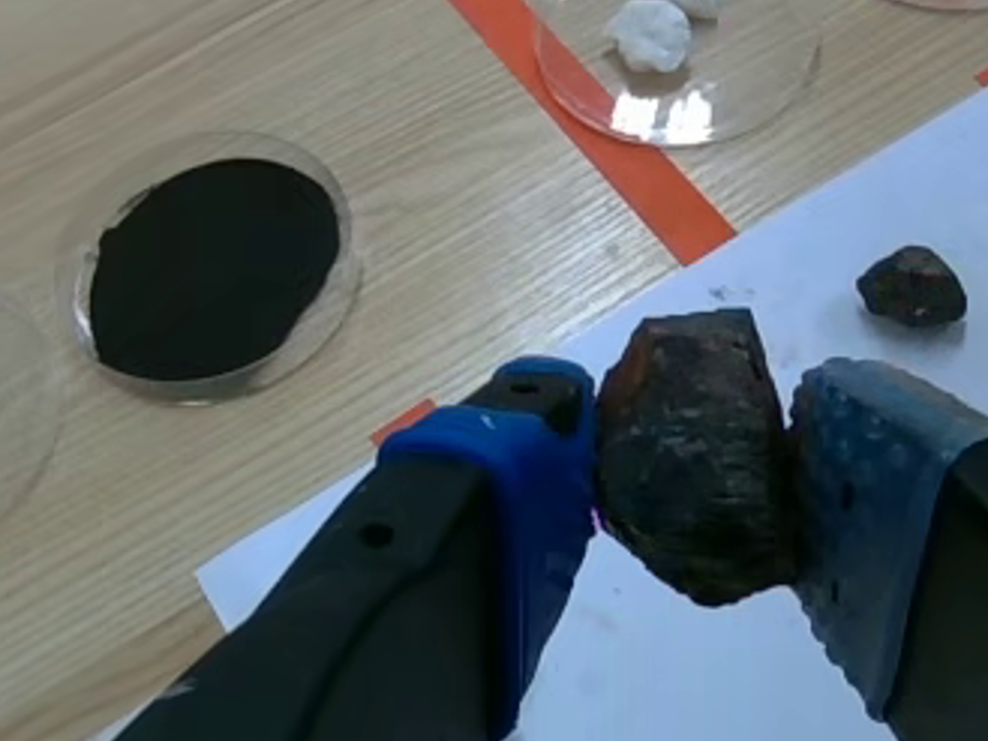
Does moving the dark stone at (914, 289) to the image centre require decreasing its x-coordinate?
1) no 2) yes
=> 2
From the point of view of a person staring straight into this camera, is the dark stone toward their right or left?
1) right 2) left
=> 2
